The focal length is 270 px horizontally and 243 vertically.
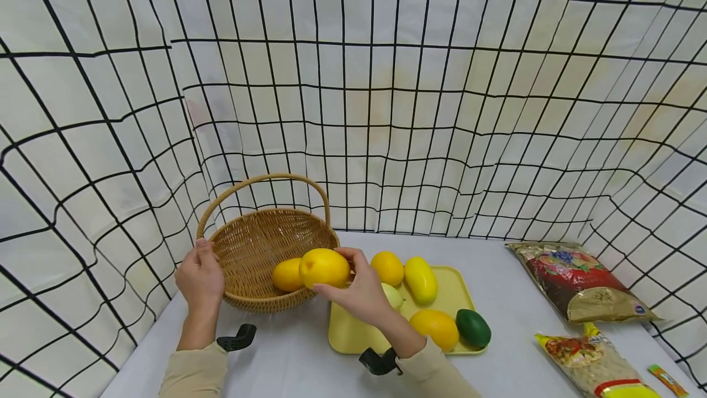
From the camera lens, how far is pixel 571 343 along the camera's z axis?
19.10 inches

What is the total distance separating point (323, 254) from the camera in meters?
0.43

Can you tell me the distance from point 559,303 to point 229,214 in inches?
32.63

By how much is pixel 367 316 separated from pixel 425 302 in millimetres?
242

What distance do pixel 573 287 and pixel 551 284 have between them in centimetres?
4.0

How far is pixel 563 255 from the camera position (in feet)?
2.23

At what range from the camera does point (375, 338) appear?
1.658 ft

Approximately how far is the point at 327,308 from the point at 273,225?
25.8 centimetres

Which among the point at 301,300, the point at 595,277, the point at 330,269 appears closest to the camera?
the point at 330,269

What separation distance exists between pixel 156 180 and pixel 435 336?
56.3cm

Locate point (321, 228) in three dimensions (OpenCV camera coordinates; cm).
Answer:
(-10.4, 7.7, 62.4)

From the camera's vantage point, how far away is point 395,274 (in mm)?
595

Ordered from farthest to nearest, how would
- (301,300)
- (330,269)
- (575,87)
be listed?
(575,87) → (301,300) → (330,269)

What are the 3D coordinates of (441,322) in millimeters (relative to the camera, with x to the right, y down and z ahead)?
(138, 250, 488)

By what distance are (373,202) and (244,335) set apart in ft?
1.42

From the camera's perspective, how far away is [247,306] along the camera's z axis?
0.46 metres

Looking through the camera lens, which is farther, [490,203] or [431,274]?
[490,203]

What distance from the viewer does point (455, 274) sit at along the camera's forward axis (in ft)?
2.11

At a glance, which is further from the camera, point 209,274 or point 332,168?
point 332,168

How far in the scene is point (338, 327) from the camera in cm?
51.6

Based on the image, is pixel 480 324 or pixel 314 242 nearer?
pixel 480 324

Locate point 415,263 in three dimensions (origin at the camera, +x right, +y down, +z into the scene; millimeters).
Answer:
(113, 166, 615)

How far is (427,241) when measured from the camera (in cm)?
77.6
